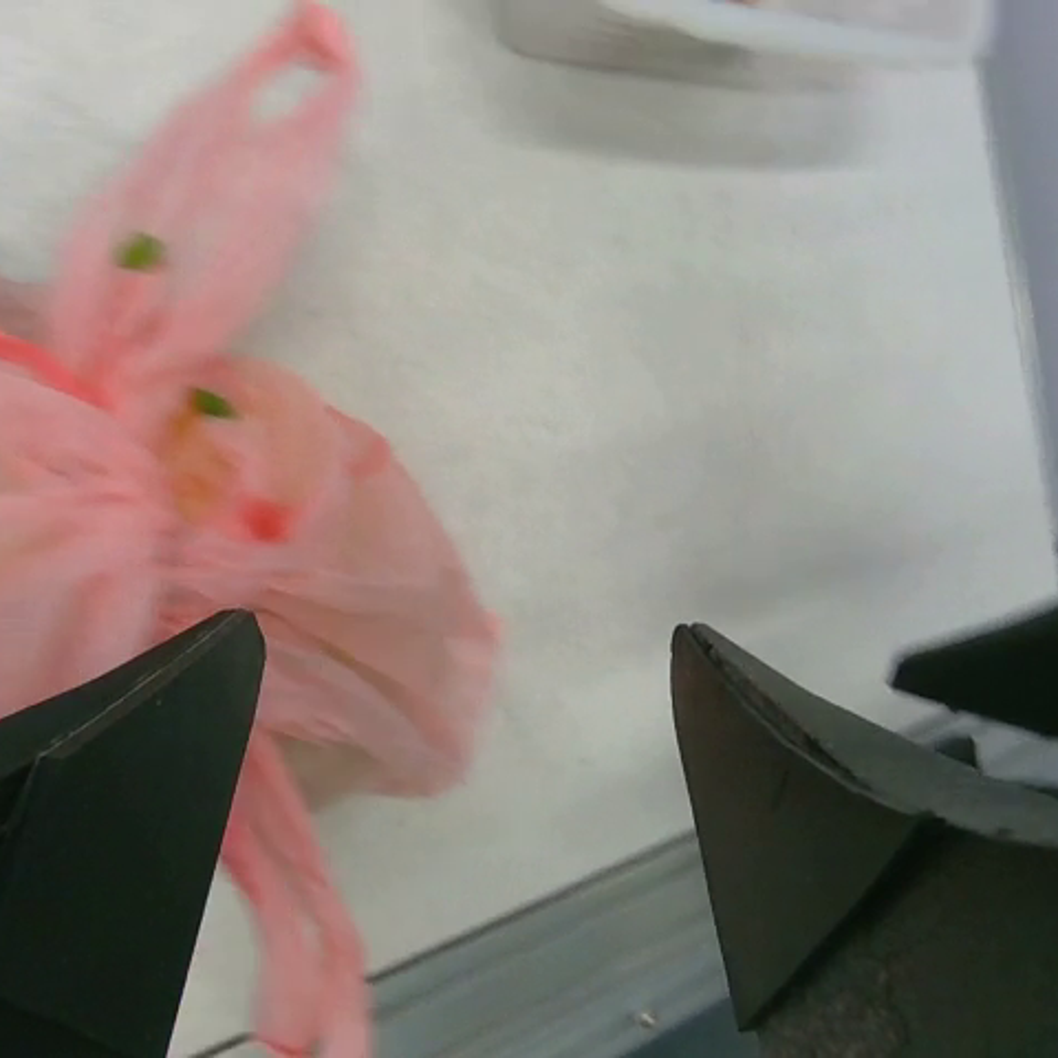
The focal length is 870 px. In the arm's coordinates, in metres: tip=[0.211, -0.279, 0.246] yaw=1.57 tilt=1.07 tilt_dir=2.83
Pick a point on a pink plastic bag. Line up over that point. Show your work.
Pink plastic bag: at (42, 479)
Spot straight below the gripper: (277, 631)
Error right in the image ≈ -0.064 m
Error up in the image ≈ 0.041 m
Image right, in the arm's axes = (cos(yaw), sin(yaw)) = (cos(1.57), sin(1.57)) = (0.001, 1.000)
Image up, in the arm's axes = (-sin(yaw), cos(yaw)) = (-1.000, 0.001)
Move = error right × image right + error up × image up = -0.064 × (0.001, 1.000) + 0.041 × (-1.000, 0.001) = (-0.041, -0.064) m
Target = tip + move = (0.211, -0.279) + (-0.041, -0.064) = (0.170, -0.343) m
Distance to move = √((-0.041)² + (-0.064)²) = 0.076 m
Lined up before the move (within 0.02 m)? 0.076 ≥ 0.02, so no
